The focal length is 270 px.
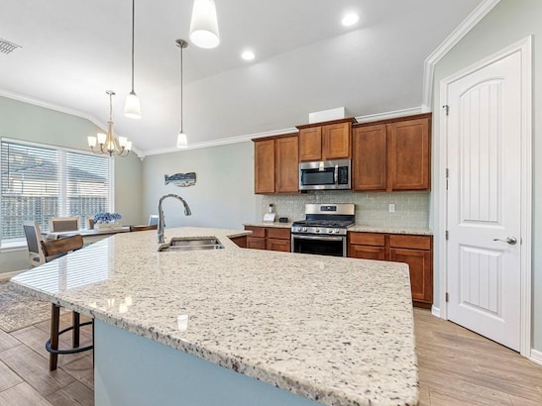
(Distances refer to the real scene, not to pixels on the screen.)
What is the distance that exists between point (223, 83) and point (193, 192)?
256cm

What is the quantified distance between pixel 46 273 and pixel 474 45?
3.66 meters

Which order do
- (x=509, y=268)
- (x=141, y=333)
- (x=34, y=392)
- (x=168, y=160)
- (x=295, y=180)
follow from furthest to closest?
(x=168, y=160) → (x=295, y=180) → (x=509, y=268) → (x=34, y=392) → (x=141, y=333)

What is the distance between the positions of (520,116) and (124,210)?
22.2ft

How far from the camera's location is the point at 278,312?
2.48ft

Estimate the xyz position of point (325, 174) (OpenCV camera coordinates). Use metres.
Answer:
(0.77, -0.41, 3.88)

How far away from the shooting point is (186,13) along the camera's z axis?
8.59 feet

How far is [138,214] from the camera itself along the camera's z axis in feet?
21.3

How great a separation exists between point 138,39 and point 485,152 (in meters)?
3.73

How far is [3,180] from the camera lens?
14.0 ft

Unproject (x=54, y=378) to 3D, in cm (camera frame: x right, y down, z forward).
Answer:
(-151, 123, 184)

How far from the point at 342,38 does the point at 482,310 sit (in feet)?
9.98

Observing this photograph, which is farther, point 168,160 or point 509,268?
point 168,160

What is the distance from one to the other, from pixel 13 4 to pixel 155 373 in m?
3.71

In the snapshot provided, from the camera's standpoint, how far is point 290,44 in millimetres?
3091

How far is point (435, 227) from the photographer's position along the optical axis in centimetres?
303

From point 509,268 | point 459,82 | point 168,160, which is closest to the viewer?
point 509,268

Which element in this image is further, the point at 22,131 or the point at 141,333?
the point at 22,131

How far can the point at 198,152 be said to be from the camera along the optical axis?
5.67 meters

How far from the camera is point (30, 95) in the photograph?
4.40m

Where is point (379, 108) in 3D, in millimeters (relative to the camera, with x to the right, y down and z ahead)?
(1499, -1322, 3793)

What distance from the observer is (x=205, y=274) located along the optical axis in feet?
3.84

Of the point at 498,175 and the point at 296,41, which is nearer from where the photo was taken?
the point at 498,175
